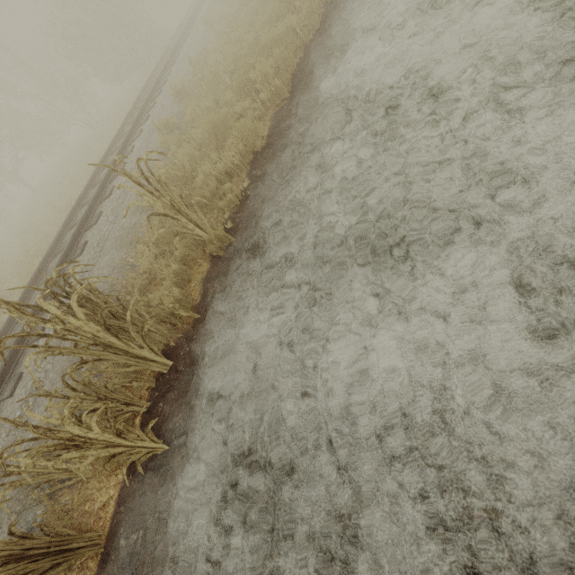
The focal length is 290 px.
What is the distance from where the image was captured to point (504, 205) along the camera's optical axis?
98.0 inches

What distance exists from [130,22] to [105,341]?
25369mm

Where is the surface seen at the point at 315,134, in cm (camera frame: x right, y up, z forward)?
(45, 246, 462)

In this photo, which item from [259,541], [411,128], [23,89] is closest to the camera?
[259,541]

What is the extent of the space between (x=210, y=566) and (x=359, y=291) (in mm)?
2706

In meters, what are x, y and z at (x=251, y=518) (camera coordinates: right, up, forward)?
(-0.30, -1.93, 2.40)

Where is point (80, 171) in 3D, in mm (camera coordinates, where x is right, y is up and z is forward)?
(-10698, 6010, 14852)

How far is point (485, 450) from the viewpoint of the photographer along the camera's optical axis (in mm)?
1825

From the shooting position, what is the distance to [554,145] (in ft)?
8.13

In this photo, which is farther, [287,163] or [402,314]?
[287,163]

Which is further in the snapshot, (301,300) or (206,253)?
(206,253)

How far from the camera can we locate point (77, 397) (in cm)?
283

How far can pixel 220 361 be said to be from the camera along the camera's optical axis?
3418 millimetres

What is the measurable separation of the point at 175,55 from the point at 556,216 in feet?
57.0

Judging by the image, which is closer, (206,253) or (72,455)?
(72,455)

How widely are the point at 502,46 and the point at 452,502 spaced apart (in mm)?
4670

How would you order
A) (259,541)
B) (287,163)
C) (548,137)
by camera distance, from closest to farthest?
1. (259,541)
2. (548,137)
3. (287,163)

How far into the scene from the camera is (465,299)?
2.30 metres

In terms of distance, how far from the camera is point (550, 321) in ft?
6.42

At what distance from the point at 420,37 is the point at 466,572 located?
6147 millimetres

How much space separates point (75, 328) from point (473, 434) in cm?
381

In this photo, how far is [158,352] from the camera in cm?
367

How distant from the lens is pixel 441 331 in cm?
229
